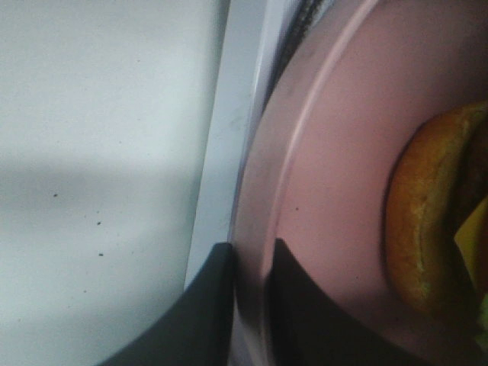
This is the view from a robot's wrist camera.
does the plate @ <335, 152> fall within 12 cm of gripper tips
Yes
